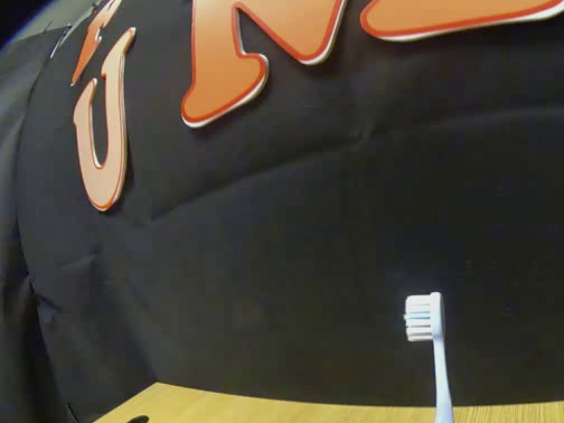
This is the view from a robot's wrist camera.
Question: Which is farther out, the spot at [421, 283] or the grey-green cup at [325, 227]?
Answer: There isn't a grey-green cup in this view.

